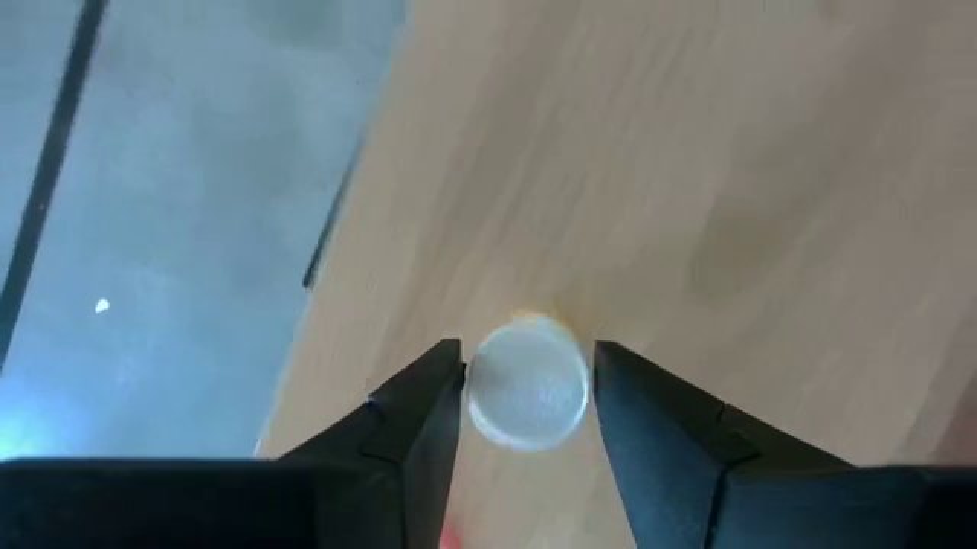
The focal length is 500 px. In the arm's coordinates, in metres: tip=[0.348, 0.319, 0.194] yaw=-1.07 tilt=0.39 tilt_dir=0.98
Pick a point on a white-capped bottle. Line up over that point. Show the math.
White-capped bottle: at (525, 388)
Where the gripper would land: (537, 364)
Error right in the picture ≈ -0.001 m
Error up in the picture ≈ -0.003 m
Picture right, in the arm's axes = (cos(yaw), sin(yaw)) = (cos(-1.07), sin(-1.07)) = (0.480, -0.877)
Picture up, in the arm's axes = (-sin(yaw), cos(yaw)) = (0.877, 0.480)
Move = error right · picture right + error up · picture up = -0.001 · (0.480, -0.877) + (-0.003) · (0.877, 0.480) = (-0.003, -0.001) m
Goal = tip + move = (0.348, 0.319) + (-0.003, -0.001) = (0.345, 0.318) m
Distance to move = √((-0.003)² + (-0.001)²) = 0.003 m
Lined up to begin with (within 0.02 m)? 0.003 < 0.02, so yes
